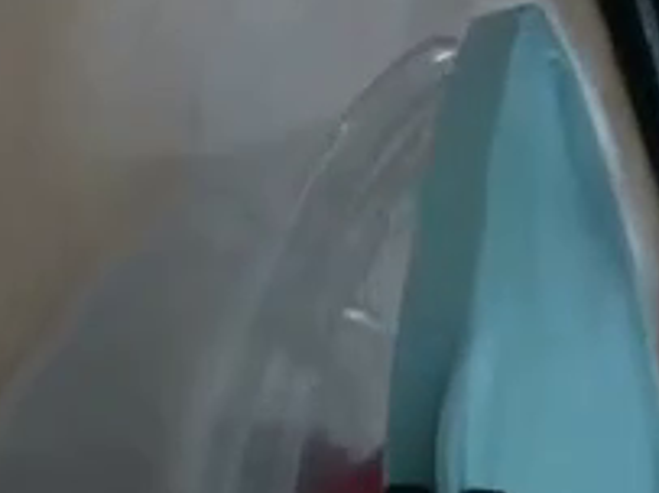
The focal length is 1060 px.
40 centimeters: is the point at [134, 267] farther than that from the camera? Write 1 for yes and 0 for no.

0

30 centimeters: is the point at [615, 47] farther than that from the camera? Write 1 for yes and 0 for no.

1

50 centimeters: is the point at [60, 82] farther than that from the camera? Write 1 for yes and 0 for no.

0

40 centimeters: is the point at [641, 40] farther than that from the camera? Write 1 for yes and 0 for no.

1

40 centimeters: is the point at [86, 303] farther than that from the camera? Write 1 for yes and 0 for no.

0

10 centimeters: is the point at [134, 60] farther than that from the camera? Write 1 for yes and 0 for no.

1

